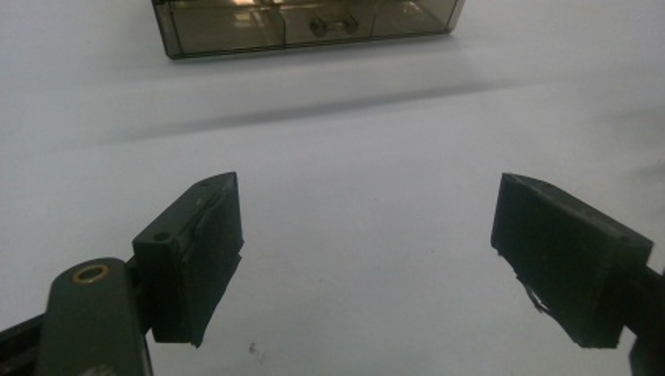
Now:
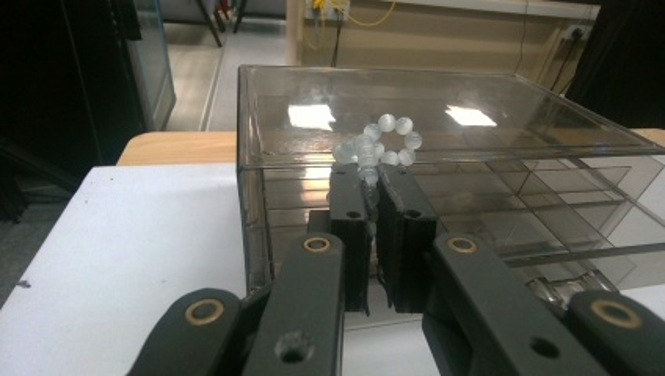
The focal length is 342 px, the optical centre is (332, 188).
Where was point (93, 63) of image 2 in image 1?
out of view
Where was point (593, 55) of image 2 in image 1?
out of view
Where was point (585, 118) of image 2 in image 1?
out of view
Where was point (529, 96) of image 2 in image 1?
out of view
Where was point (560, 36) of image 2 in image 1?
out of view
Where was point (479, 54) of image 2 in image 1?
out of view
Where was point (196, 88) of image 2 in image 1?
out of view
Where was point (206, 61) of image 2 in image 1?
out of view
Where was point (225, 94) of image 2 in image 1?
out of view
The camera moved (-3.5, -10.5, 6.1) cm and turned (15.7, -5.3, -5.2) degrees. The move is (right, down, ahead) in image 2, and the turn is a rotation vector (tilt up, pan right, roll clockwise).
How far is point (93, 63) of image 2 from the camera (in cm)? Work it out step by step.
In image 1: out of view, so can't triangulate
Depth ≈ 103.7 cm
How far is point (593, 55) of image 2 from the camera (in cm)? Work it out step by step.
In image 1: out of view, so can't triangulate
Depth ≈ 119.1 cm
